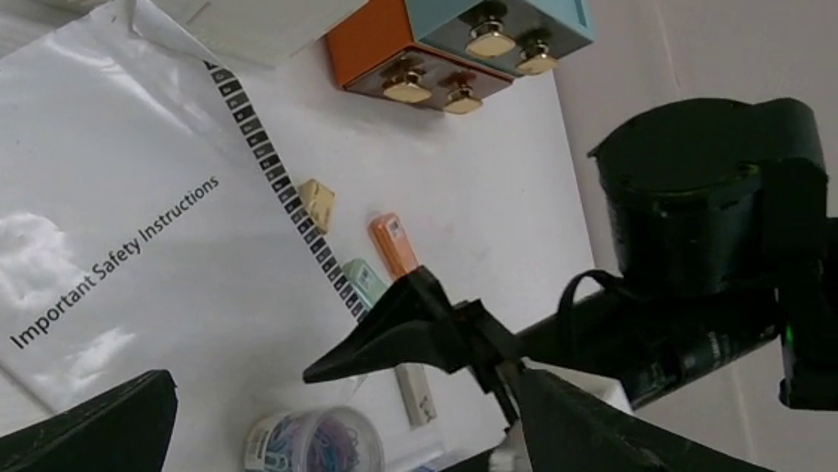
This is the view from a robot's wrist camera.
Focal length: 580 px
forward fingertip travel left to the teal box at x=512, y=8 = 315 mm
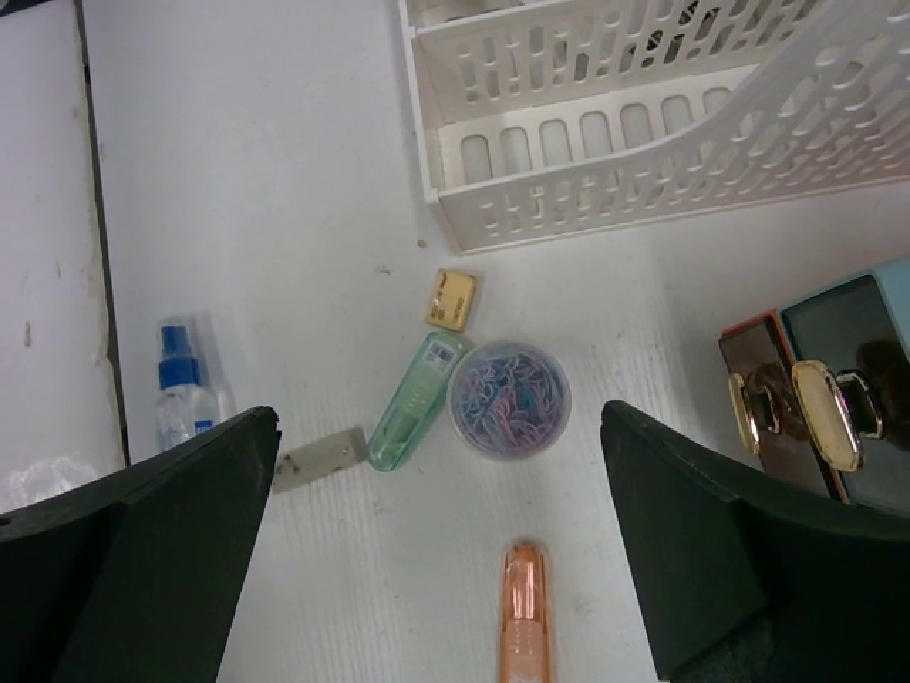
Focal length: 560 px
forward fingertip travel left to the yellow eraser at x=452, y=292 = 146 mm
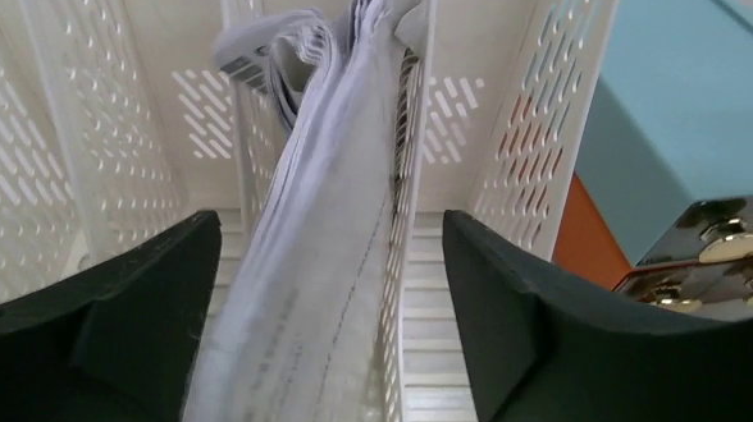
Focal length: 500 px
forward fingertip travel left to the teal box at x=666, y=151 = 99 mm
